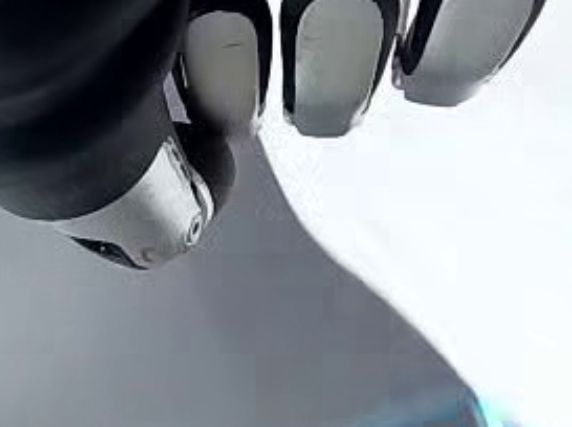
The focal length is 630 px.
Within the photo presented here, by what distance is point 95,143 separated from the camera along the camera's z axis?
68 millimetres

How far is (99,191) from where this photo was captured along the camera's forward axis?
77mm

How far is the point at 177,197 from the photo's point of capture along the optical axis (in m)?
0.10

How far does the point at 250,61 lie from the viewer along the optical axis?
9.8 cm

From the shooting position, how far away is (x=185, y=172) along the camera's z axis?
0.10 metres

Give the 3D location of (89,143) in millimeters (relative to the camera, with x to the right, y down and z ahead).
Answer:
(-21, -8, 67)

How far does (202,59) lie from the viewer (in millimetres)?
96

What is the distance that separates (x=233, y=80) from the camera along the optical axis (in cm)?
10.0

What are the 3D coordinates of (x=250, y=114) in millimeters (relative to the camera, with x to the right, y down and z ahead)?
(-6, -17, 107)

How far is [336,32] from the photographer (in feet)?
0.32

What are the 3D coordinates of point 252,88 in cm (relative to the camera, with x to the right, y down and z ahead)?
(-0.6, -2.0, 10.2)

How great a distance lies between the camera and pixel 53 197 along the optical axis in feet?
0.24
